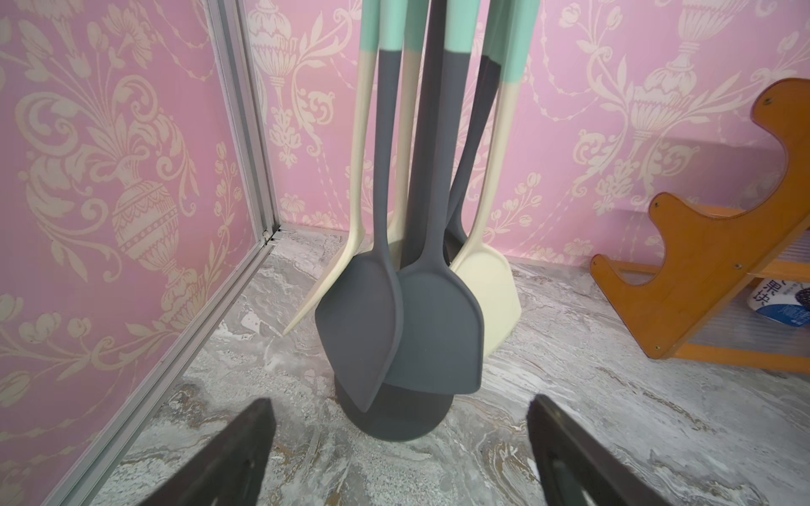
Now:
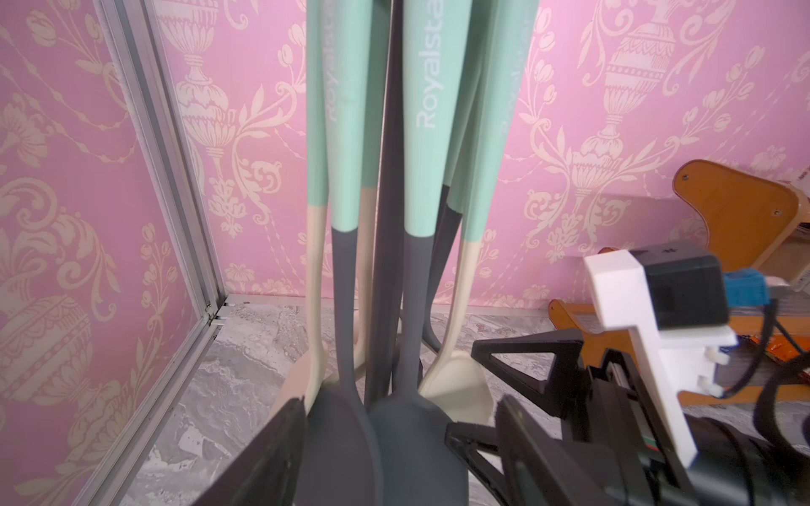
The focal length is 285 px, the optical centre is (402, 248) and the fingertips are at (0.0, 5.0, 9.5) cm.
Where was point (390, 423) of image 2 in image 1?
[417, 286]
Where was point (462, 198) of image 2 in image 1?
[502, 49]
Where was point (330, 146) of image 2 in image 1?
out of view
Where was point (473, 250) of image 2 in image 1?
[511, 93]
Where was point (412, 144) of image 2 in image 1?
out of view
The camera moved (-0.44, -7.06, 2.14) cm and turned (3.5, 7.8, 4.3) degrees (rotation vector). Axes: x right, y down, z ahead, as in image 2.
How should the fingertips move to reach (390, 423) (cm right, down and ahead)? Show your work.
Same point in image 1: (417, 286)
Lens distortion: small
With the camera's turn undone = (417, 286) rotated by (-3.5, -7.8, -4.3) degrees = (382, 304)
Parallax in y = 304 − 423 = -119 px
Pixels from centre = 304 − 248 = 56 px
Depth = (focal length × move down − pixels from centre × move ahead) / parallax = (285 × (-7.06) − 56 × 2.14) / (-119) = (-2012.1 − 119.84) / (-119) = -2131.94 / (-119) = 17.9 cm
Right of the camera ≈ -0.7 cm
Down from the camera ≈ 10.3 cm
From the fingertips = (right, down, depth) − fingertips = (-0.7, 10.3, 17.9) − (0.0, 5.0, 9.5) = (-0.7, 5.3, 8.4) cm
Would the fingertips close on that exact spot? no
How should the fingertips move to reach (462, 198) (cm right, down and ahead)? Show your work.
Same point in image 1: (502, 49)
Lens distortion: small
With the camera's turn undone = (502, 49) rotated by (-3.5, -7.8, -4.3) degrees = (444, 75)
Parallax in y = 75 − 198 = -123 px
Pixels from centre = 75 − 248 = -173 px
Depth = (focal length × move down − pixels from centre × move ahead) / parallax = (285 × (-7.06) − (-173) × 2.14) / (-123) = (-2012.1 − (-370.22)) / (-123) = -1641.88 / (-123) = 13.3 cm
Right of the camera = (x − centre x) × depth / focal length = (462 − 402) × 13.3 / 285 = 2.8 cm
Down from the camera = (y − centre y) × depth / focal length = (198 − 248) × 13.3 / 285 = -2.3 cm
From the fingertips = (right, down, depth) − fingertips = (2.8, -2.3, 13.3) − (0.0, 5.0, 9.5) = (2.8, -7.3, 3.8) cm
Would the fingertips close on that exact spot? no
